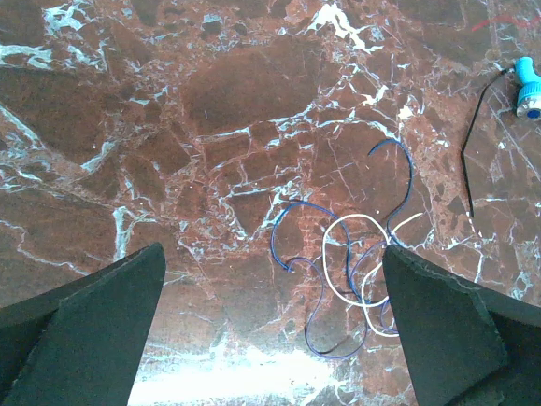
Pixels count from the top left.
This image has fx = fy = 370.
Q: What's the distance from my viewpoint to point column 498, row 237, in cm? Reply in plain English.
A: The estimated depth of point column 498, row 237 from the camera is 45.8 cm.
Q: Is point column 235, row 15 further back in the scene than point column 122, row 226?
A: Yes.
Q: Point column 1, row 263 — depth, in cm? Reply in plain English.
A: The range from the camera to point column 1, row 263 is 24.5 cm.
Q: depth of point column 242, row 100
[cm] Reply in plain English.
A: Point column 242, row 100 has a depth from the camera of 32.9 cm.
